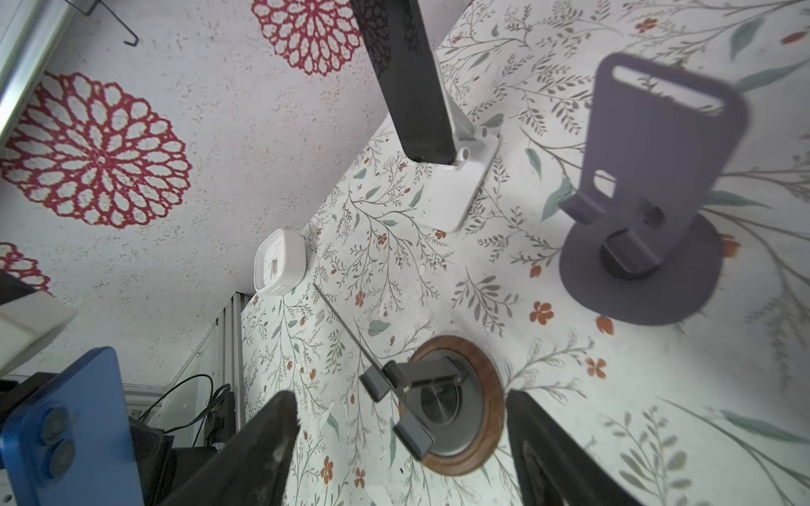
**Which way is the white stand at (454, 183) from the gripper, left or right? Answer in JSON.**
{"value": "right"}

**Please find the distance between the blue phone at (66, 440) and the gripper's fingertips. [centimeters] Answer in JSON.**
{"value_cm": 19.0}

**From the fingertips, how far forward (along the gripper axis) is the white stand, in centimeters? Answer in JSON.**
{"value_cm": 24.9}

